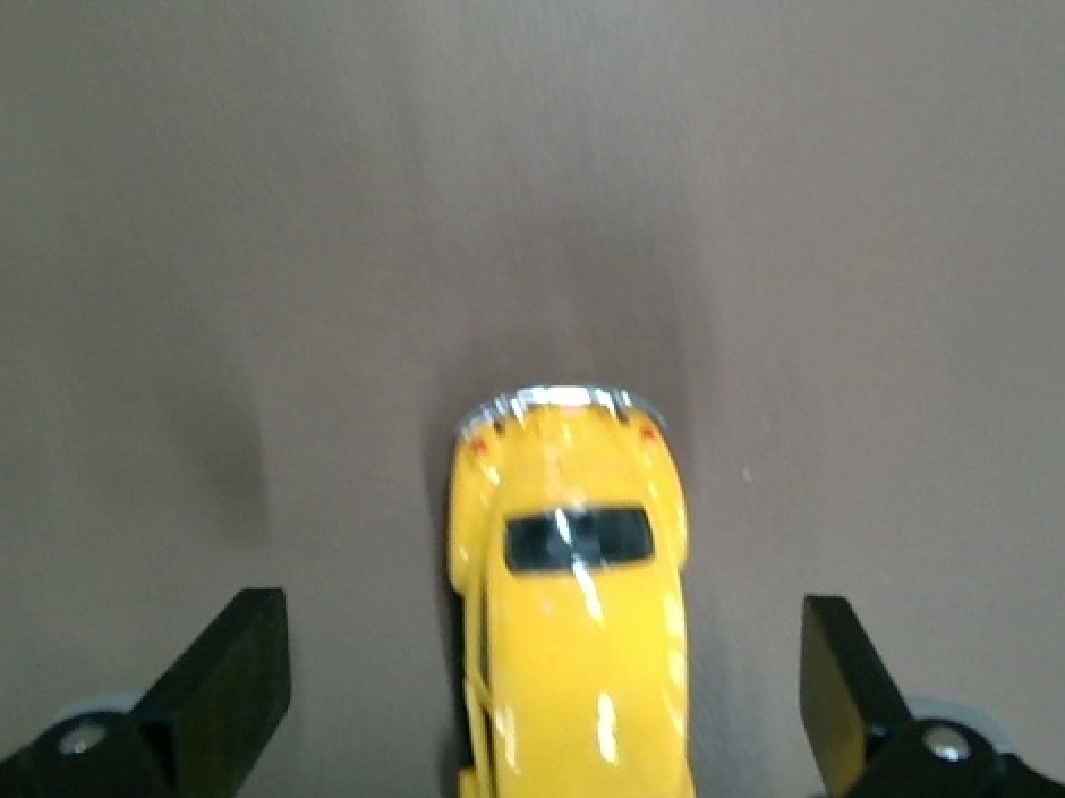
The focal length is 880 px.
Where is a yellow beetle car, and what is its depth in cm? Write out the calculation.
Pixel: (567, 506)
Edges: (464, 617), (682, 608)
Span in the image = √((682 − 464)² + (617 − 608)²) = 218 px
True span ≈ 3.9 cm
Depth = focal length × true span ÷ span in the image = 880 × 3.9 ÷ 218 = 15.7 cm
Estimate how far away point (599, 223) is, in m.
0.185
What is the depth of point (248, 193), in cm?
17.1
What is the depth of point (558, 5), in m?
0.182
